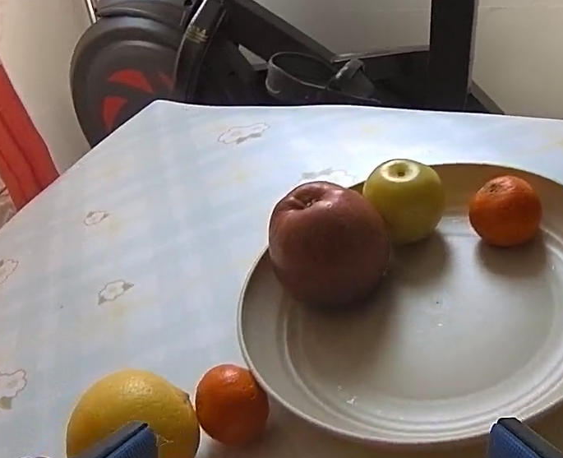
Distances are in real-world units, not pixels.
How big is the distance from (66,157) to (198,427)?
4.040ft

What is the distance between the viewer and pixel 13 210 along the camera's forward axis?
2.988 feet

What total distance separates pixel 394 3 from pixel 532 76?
294 millimetres

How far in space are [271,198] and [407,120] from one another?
5.32 inches

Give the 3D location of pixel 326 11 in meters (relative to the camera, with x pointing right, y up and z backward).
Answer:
(0.086, 0.442, -1.194)

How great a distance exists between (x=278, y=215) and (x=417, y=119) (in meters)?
0.217

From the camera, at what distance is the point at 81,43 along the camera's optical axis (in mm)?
1141

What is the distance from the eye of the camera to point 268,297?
33.0cm

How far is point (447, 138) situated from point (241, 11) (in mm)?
598

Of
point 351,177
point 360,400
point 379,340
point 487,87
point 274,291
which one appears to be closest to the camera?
point 360,400

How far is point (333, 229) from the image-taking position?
0.297 m

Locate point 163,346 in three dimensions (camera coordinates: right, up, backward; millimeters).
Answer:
(-69, -67, -349)

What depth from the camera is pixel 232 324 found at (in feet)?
1.140

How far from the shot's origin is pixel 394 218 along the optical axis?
1.089 ft

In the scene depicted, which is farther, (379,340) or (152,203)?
(152,203)

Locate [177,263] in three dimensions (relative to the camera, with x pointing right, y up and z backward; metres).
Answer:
(-0.070, -0.023, -0.414)

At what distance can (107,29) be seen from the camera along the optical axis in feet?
3.534

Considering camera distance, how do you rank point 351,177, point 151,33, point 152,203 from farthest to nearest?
point 151,33 > point 152,203 > point 351,177

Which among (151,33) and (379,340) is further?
(151,33)

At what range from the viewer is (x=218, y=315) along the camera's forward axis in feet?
1.175

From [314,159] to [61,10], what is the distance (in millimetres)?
1110

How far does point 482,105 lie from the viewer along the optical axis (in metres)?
0.879

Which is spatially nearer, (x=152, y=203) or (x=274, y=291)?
(x=274, y=291)
